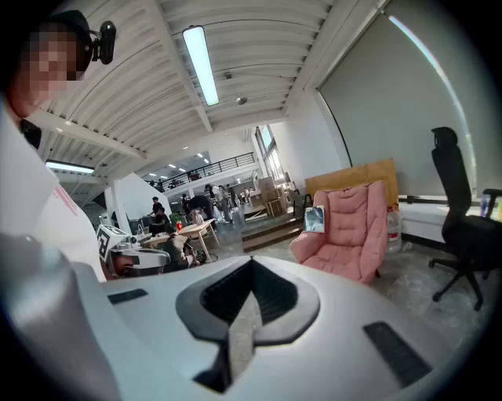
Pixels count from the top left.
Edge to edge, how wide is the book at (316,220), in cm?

17.0 cm

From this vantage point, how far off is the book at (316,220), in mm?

932 mm

